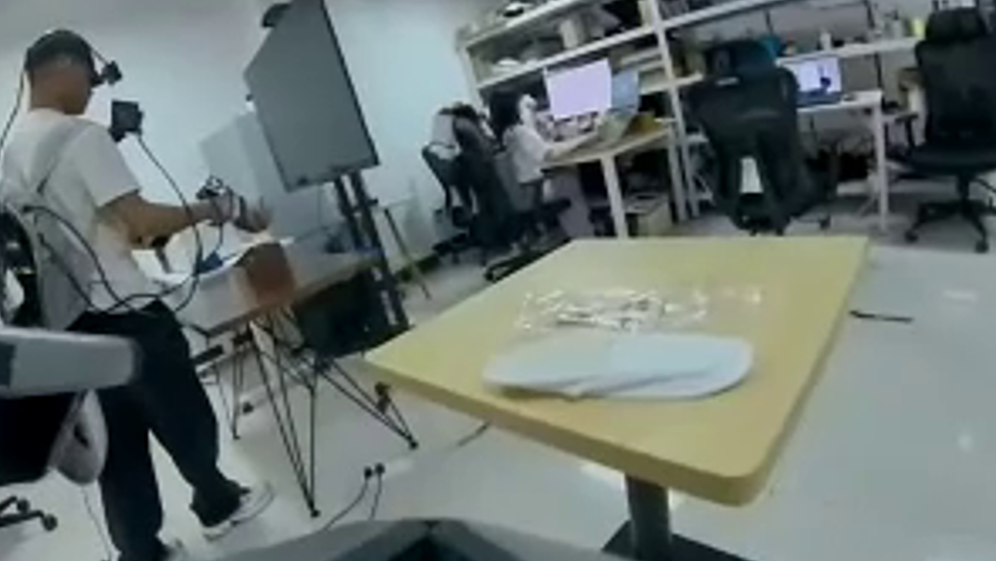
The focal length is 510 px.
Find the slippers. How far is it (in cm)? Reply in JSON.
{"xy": [619, 370], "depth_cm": 51.0}
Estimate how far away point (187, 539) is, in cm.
156.7
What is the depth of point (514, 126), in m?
3.02
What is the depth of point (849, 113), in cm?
238.4
